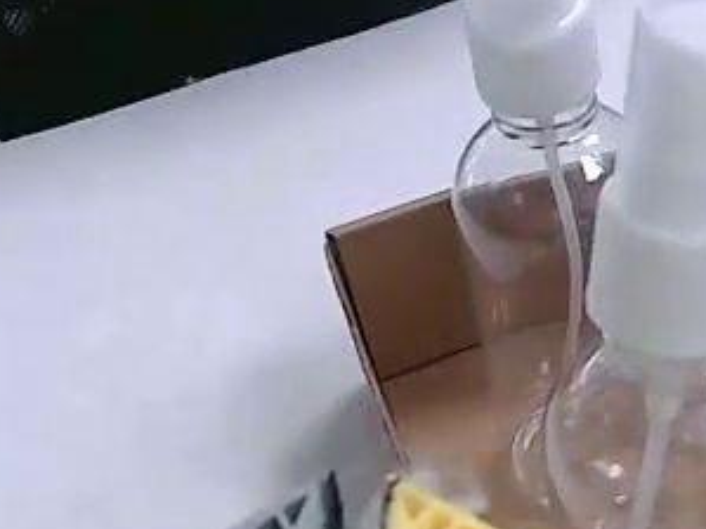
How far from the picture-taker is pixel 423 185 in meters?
0.328

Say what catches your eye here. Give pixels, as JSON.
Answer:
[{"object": "topped bottle", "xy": [676, 419]}]

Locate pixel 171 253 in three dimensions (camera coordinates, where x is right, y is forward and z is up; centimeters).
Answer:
(-5.5, 32.5, 0.3)

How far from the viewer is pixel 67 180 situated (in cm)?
36.1

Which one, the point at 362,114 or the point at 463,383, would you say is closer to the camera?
the point at 463,383

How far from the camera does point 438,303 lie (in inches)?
9.95

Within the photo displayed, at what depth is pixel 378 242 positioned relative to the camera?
0.240m

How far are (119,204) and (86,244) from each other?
1.9 cm

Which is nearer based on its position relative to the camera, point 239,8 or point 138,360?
point 138,360

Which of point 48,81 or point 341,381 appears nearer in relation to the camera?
point 341,381

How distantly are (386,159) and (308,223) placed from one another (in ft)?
0.117

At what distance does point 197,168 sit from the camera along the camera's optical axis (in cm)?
35.4

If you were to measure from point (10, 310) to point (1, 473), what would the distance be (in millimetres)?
60

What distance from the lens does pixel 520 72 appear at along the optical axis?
169 mm

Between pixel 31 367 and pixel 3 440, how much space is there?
0.97 inches

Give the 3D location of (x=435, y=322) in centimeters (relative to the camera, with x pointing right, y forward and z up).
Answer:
(2.0, 25.6, -1.4)

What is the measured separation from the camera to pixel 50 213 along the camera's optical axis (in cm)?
34.9

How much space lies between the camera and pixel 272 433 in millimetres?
269
